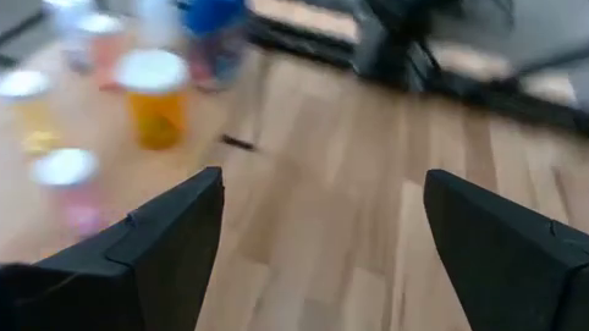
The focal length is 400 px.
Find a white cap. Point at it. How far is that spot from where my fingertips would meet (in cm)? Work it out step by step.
Where the fingertips would meet: at (333, 188), depth ≈ 11.0 cm
White cap: at (152, 71), depth ≈ 28.2 cm
Forward = object depth - fingertip depth = 28.2 - 11.0 = 17.2 cm
Right of the fingertips ≈ -11.4 cm
Down from the fingertips ≈ -5.3 cm
Straight-line distance = √(forward² + right² + down²) = √(17.2² + (-11.4)² + (-5.3)²) = 21.3 cm
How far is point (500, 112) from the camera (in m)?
0.67
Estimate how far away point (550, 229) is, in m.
0.07
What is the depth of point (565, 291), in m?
0.06
